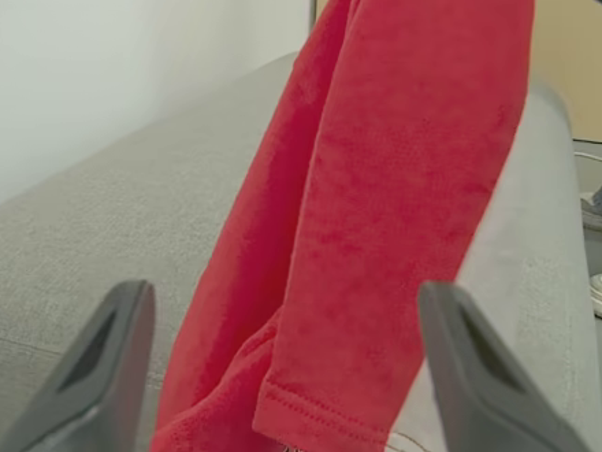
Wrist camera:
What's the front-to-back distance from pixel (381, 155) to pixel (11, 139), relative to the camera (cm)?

74.9cm more distance.

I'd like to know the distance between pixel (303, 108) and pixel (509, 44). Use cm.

My estimate is 8.7cm.

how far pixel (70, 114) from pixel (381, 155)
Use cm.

That's roughly 96.5cm.

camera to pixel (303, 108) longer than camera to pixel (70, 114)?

No

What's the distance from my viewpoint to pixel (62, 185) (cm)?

That's 66.3cm.

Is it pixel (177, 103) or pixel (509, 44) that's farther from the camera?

Pixel (177, 103), it's more distant.

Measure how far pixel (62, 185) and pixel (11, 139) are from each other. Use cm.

Around 37.8cm.

